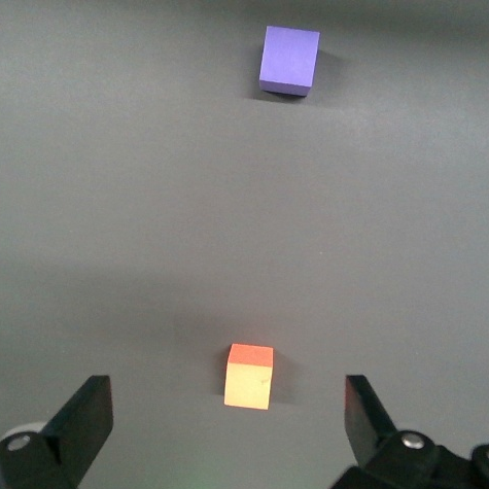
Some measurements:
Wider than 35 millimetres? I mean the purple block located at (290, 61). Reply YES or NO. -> YES.
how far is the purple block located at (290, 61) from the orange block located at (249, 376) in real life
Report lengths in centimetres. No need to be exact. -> Best guess: 39 centimetres.
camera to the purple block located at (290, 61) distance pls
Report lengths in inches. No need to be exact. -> The camera is 18 inches from the purple block located at (290, 61).
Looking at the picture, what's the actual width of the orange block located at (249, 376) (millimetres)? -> The orange block located at (249, 376): about 61 millimetres.
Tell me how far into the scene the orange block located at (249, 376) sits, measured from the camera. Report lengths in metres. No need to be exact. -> About 0.52 metres from the camera.
